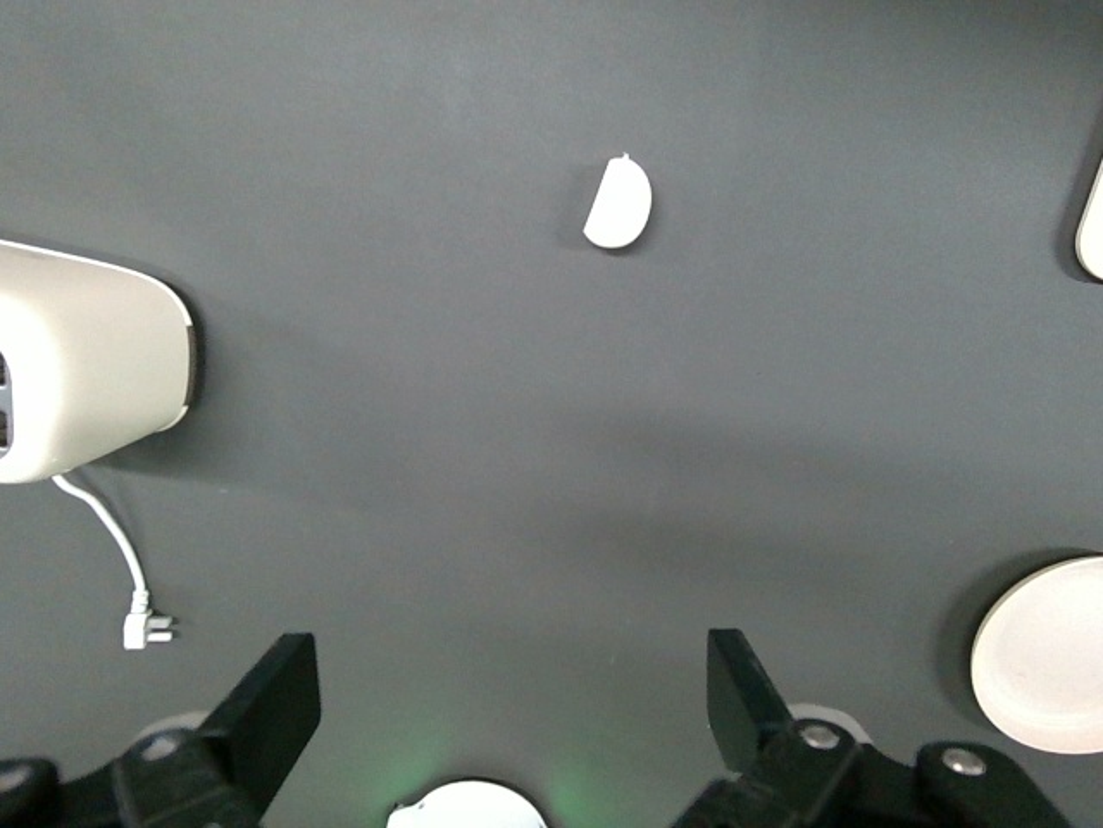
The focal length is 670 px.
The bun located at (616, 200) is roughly 1.6 inches across.
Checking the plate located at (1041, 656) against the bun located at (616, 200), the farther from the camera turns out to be the plate.
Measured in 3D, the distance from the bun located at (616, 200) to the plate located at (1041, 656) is 21.6 inches.
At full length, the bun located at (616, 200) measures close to 2.6 inches.
